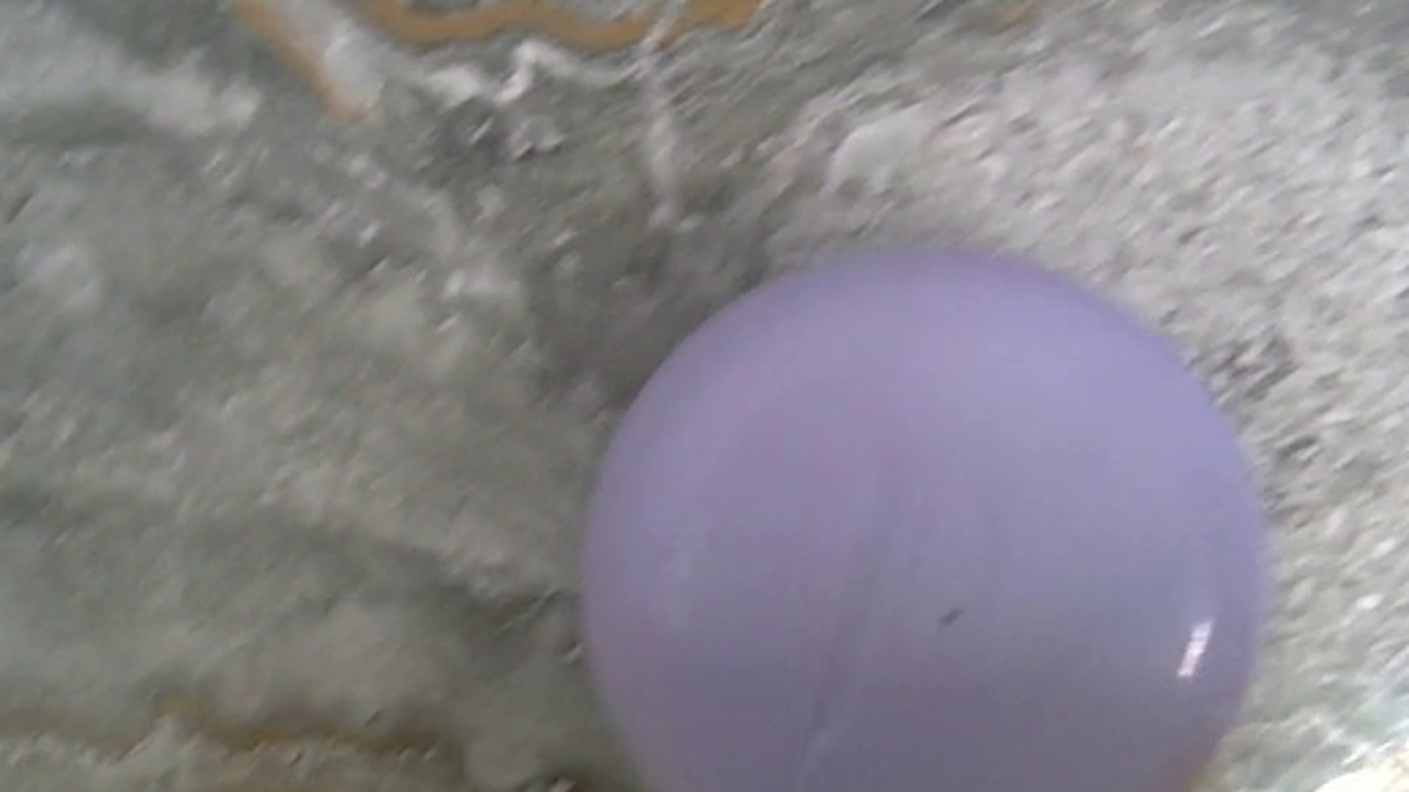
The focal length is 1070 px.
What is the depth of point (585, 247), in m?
0.091
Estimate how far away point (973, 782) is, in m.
0.074
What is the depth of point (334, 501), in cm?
9.4
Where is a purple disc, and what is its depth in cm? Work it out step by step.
Location: (927, 591)
Edge pixels: (582, 587), (1265, 587)
Apparent size = 1265 − 582 = 683 px
Actual size ≈ 4.9 cm
Depth = focal length × actual size ÷ apparent size = 1070 × 4.9 ÷ 683 = 7.7 cm
